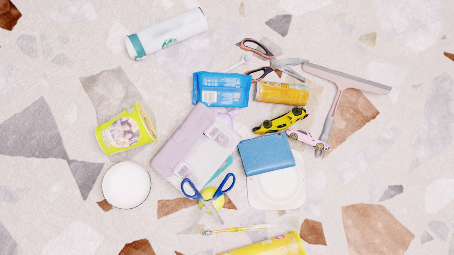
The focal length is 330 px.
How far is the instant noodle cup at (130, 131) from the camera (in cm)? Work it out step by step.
Edge pixels: (101, 148), (150, 119)
Physical size ≈ 14.2 cm
Size in the image = sqrt((150 - 101)^2 + (148 - 119)^2) = 57 px
Depth = focal length * physical size / size in the image = 330 * 14.2 / 57 = 82.2 cm
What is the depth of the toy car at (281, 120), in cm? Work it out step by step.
Edge pixels: (254, 133), (305, 110)
Physical size ≈ 15.2 cm
Size in the image = sqrt((305 - 254)^2 + (133 - 110)^2) = 56 px
Depth = focal length * physical size / size in the image = 330 * 15.2 / 56 = 89.6 cm
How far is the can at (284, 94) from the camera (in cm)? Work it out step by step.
Edge pixels: (253, 89), (309, 96)
Physical size ≈ 15.2 cm
Size in the image = sqrt((309 - 253)^2 + (96 - 89)^2) = 56 px
Depth = focal length * physical size / size in the image = 330 * 15.2 / 56 = 89.6 cm
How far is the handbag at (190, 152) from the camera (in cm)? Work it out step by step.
Edge pixels: (221, 119), (169, 182)
Physical size ≈ 20.0 cm
Size in the image = sqrt((221 - 169)^2 + (182 - 119)^2) = 82 px
Depth = focal length * physical size / size in the image = 330 * 20.0 / 82 = 80.5 cm
